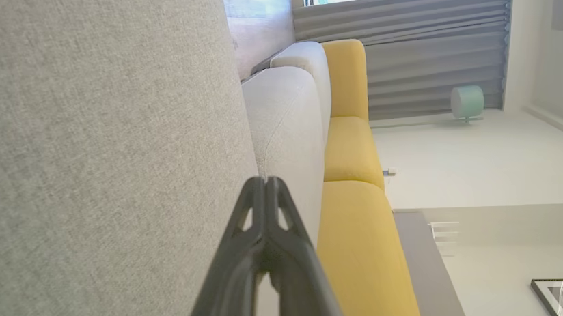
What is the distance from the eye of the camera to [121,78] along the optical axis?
0.164m

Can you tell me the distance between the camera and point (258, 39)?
1.977m

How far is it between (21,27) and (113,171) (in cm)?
6.9

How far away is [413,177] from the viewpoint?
239.5 cm

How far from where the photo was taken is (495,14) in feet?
10.639

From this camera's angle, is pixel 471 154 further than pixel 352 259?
Yes

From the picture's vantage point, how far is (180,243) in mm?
204

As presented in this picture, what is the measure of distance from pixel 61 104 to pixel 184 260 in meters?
0.120

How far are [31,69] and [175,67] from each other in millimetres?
107

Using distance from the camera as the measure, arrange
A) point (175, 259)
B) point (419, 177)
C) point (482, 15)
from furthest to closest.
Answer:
point (482, 15)
point (419, 177)
point (175, 259)

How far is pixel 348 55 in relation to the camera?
8.975 feet

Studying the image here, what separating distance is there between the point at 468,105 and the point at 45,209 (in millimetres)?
3431

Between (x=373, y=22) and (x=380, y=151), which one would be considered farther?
(x=373, y=22)

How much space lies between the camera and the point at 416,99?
362.3 cm

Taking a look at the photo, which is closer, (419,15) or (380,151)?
(380,151)

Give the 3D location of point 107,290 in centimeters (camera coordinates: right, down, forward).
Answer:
(-7.9, 6.0, 14.5)

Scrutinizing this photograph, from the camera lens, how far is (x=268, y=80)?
1222mm

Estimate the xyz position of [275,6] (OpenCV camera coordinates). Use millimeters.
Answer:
(-47, -1156, 2551)

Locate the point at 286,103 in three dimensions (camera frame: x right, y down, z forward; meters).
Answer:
(0.013, -0.157, 0.966)

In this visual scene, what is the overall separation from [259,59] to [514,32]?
8.814 feet

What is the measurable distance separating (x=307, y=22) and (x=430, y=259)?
2675mm

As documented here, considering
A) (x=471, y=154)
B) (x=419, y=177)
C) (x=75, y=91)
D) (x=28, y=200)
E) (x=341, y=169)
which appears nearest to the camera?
(x=28, y=200)

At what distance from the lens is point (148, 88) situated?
0.186 metres
